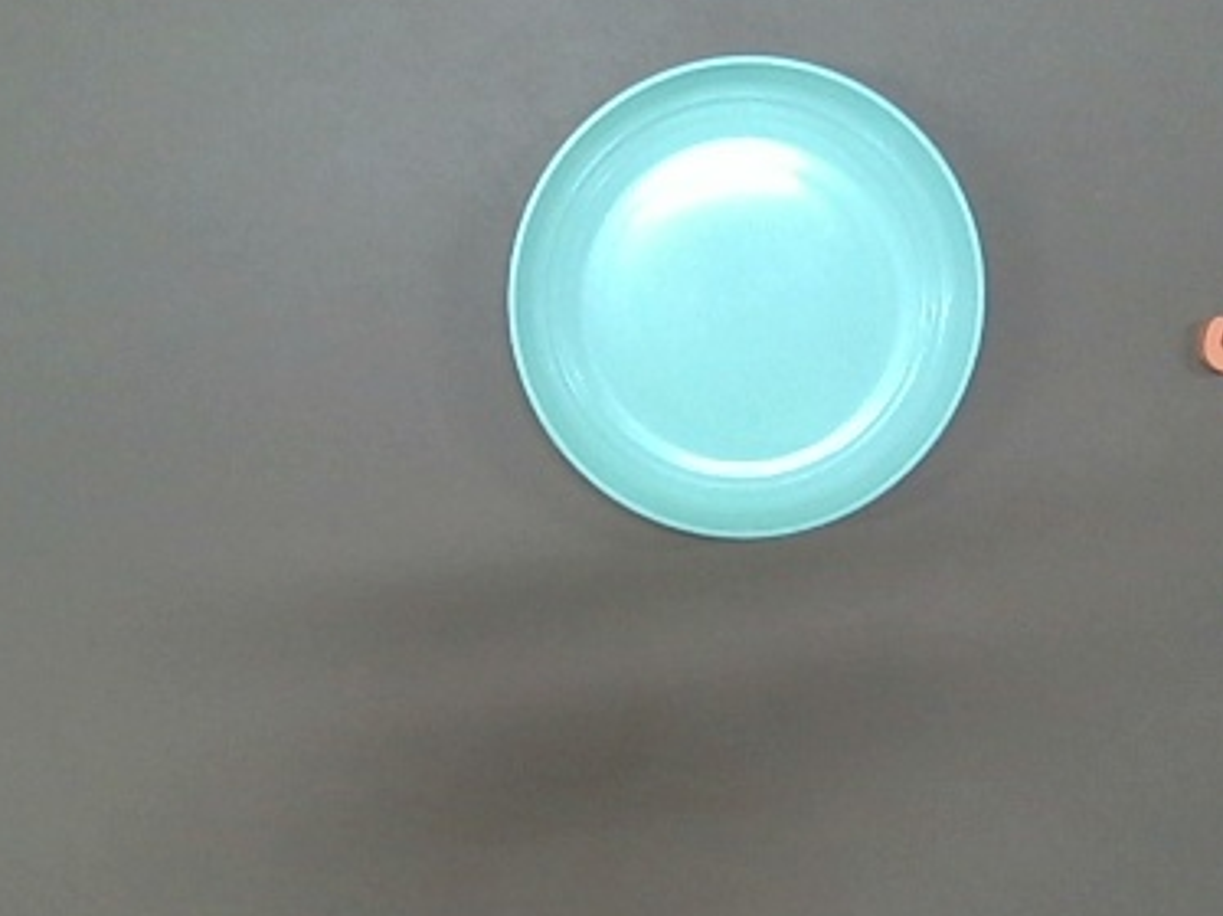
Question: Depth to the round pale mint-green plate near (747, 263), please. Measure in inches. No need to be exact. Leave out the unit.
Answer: 21

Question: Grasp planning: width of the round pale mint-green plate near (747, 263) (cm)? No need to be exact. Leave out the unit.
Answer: 20

